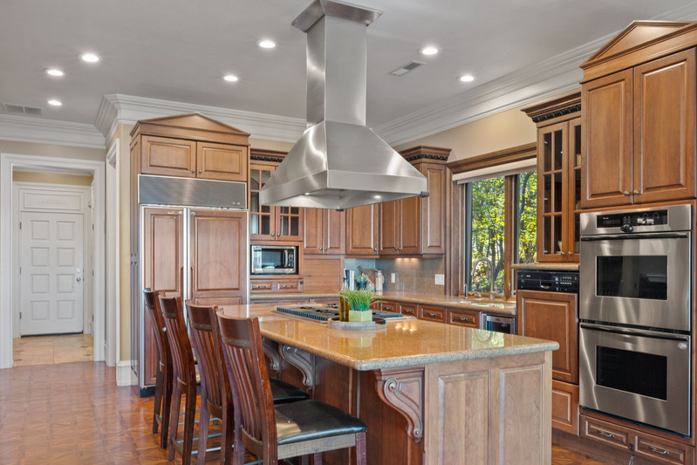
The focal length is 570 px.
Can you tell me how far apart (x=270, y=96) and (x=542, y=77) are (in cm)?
257

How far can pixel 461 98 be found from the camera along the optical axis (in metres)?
5.54

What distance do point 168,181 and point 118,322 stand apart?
1.64 metres

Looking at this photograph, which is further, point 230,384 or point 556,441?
point 556,441

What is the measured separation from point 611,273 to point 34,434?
13.3 feet

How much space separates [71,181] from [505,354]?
875 cm

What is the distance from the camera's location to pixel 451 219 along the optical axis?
582cm

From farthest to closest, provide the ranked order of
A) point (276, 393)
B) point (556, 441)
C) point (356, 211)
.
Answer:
point (356, 211) > point (556, 441) > point (276, 393)

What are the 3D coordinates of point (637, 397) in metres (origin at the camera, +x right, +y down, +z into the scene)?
(1.66, 0.95, 3.15)

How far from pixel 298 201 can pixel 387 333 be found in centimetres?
169

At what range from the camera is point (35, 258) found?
926 centimetres

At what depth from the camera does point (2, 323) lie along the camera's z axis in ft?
21.6

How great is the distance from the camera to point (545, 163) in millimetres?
4273

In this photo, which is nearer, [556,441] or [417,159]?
[556,441]

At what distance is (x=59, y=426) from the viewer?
432 cm

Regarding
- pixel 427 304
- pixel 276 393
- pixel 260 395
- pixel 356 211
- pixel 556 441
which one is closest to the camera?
pixel 260 395

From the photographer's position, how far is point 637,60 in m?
3.24

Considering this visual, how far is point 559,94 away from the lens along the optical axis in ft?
14.9

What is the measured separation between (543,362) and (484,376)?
343 millimetres

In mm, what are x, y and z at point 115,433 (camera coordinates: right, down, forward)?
(-1670, 1445, 4130)

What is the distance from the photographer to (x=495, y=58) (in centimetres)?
448

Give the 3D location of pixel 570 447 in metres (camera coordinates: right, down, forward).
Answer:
(1.49, 1.44, 3.68)
